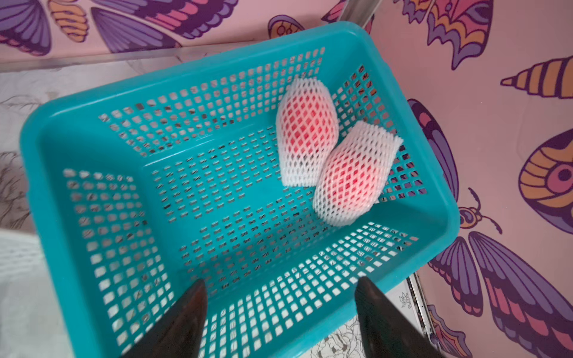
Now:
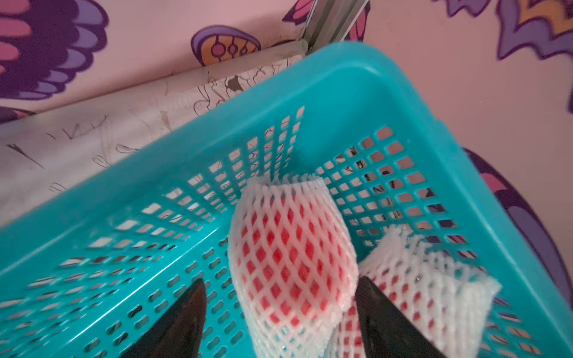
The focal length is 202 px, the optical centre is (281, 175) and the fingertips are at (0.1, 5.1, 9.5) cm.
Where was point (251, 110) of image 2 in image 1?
[295, 39]
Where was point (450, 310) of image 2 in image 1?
[374, 141]
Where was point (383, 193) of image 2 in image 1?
[359, 107]
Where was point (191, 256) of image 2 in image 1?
[251, 130]
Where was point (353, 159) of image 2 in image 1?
[346, 87]
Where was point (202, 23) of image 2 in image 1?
[277, 12]
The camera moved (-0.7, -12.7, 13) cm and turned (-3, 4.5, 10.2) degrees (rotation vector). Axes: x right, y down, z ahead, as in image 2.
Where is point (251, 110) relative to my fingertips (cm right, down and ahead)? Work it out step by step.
Same point in image 1: (295, 39)
Lens distortion: small, but non-square pixels can throw off triangulation
Depth by eye ~ 8.4 cm
Right of the camera ~ -1.3 cm
Down from the camera ~ -2.5 cm
From the fingertips = (right, down, depth) - fingertips = (-1.3, -2.5, 8.4) - (0.1, 5.1, 9.5) = (-1.4, -7.6, -1.1) cm
Between the fingers? no
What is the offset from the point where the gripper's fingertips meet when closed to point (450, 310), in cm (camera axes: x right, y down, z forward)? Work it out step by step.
Same point in image 1: (374, 141)
Lens distortion: small
Without the rotation = (374, 141) rotated by (3, -4.5, -10.2) degrees = (348, 117)
Parallax in y = 117 - 310 = -193 px
Pixels from centre = 117 - 175 = -58 px
Depth = (focal length * move down - pixels from centre * move ahead) / parallax = (202 * (-12.7) - (-58) * 13) / (-193) = (-2565.4 - (-754)) / (-193) = -1811.4 / (-193) = 9.4 cm
Right of the camera ~ 7.9 cm
Down from the camera ~ 5.9 cm
From the fingertips = (right, down, depth) - fingertips = (7.9, 5.9, 9.4) - (0.1, 5.1, 9.5) = (7.8, 0.8, -0.1) cm
Between the fingers? no
